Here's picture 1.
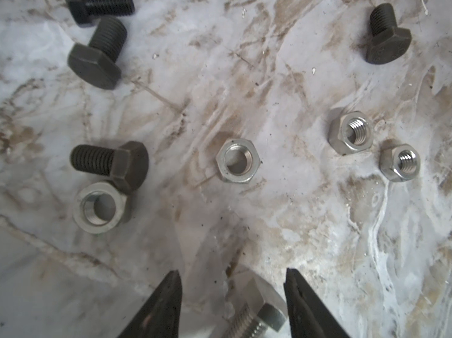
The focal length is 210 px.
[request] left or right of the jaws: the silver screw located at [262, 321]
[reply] Right
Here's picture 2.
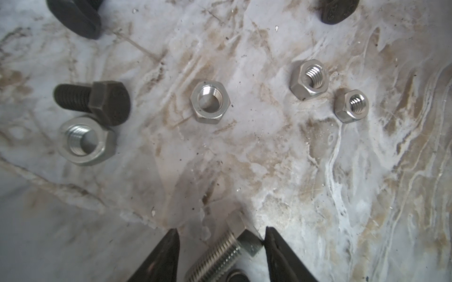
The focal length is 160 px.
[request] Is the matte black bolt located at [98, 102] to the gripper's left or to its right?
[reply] Left
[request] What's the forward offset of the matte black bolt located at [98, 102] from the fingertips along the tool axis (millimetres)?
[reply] 18 millimeters
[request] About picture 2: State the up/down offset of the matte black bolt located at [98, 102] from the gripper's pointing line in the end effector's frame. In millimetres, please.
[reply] 70 millimeters up
